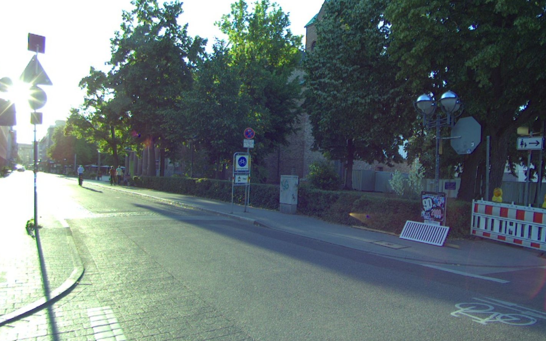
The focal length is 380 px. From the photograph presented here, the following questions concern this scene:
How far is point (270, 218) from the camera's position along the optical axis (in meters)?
12.4

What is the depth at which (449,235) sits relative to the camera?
10.9 metres

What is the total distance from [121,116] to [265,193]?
21.2 m

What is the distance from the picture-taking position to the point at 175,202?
16811 mm

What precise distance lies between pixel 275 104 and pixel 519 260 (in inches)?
1445

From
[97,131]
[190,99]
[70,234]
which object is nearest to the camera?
[70,234]

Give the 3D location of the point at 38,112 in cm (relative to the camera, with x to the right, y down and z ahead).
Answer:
(-581, -137, 897)

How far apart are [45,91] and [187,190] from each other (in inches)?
564

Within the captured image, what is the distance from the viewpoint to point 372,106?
1653cm

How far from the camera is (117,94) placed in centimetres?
2983

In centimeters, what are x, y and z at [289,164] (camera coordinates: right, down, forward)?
(255, -87, 6191)

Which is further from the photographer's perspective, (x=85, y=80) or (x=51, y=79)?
(x=85, y=80)

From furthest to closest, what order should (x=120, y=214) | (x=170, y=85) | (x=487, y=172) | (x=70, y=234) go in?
(x=170, y=85)
(x=487, y=172)
(x=120, y=214)
(x=70, y=234)

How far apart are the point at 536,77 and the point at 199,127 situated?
15790 millimetres

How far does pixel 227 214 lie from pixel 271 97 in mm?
29640

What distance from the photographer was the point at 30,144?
348 inches

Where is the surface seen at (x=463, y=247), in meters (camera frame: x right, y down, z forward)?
(4.53, 1.78, 9.33)

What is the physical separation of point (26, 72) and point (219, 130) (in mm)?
13229

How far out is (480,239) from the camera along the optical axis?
422 inches

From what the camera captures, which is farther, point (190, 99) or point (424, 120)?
point (190, 99)

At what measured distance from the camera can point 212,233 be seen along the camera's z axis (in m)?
8.95

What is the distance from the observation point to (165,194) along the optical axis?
66.0ft

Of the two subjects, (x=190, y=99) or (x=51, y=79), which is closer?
(x=51, y=79)
